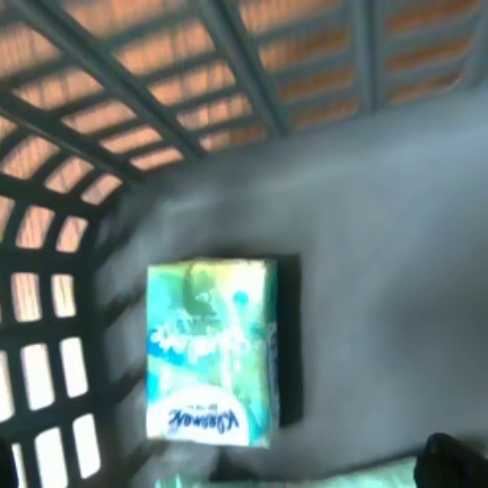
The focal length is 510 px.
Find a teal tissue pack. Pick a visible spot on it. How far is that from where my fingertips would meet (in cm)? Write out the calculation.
Where the fingertips would meet: at (205, 465), depth ~ 9.5 cm
Teal tissue pack: at (210, 296), depth ~ 20.6 cm
Ahead = object depth - fingertip depth = 20.6 - 9.5 = 11.1 cm
Right of the fingertips ~ 0.1 cm
Down from the fingertips ~ -2.9 cm
Distance = sqrt(ahead**2 + right**2 + down**2) = sqrt(11.1**2 + 0.1**2 + (-2.9)**2) = 11.5 cm
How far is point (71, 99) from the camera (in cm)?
15.9
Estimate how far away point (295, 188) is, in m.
0.222
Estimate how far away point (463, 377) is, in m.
0.200
